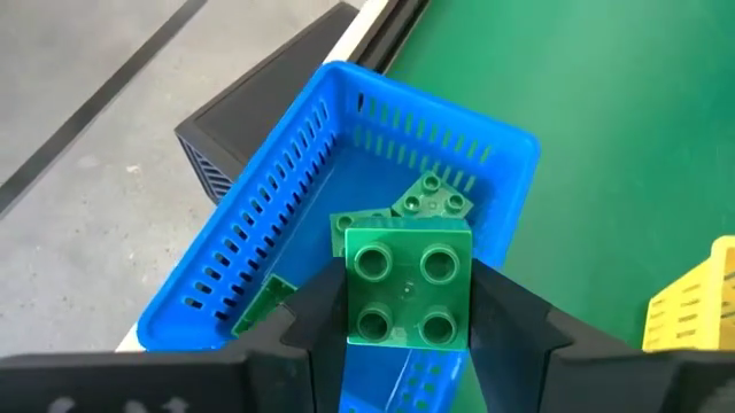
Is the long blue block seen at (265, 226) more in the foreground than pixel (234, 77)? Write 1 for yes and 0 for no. not in this picture
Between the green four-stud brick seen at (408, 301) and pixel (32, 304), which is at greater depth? pixel (32, 304)
